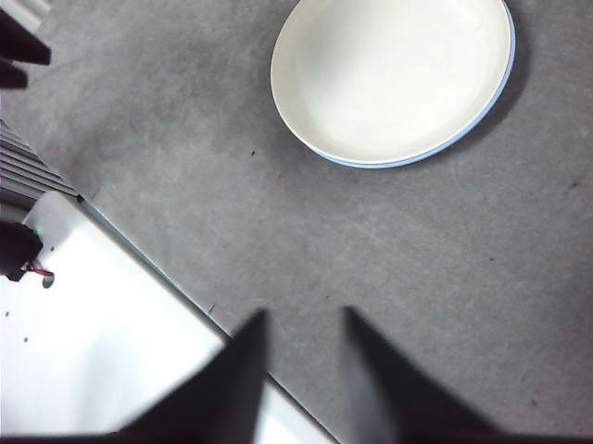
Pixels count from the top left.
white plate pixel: 389,75
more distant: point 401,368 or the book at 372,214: Not in view.
